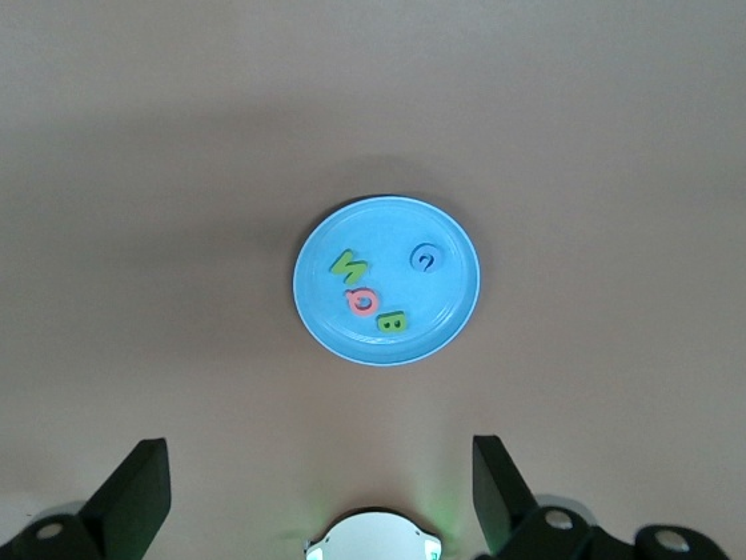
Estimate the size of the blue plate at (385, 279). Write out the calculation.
True size ≈ 19.8 cm
Edge pixels: (303, 322), (469, 239)
Apparent size = √((469 − 303)² + (322 − 239)²) = 186 px
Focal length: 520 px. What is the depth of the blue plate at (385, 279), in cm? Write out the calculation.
Distance from the camera = focal length × true size ÷ apparent size = 520 × 19.8 ÷ 186 = 55.4 cm
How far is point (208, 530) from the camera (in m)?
0.710
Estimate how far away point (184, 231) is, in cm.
54.4
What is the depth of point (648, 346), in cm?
61.8
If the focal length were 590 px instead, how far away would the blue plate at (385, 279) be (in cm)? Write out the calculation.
Distance from the camera = focal length × true size ÷ apparent size = 590 × 19.8 ÷ 186 = 62.8 cm
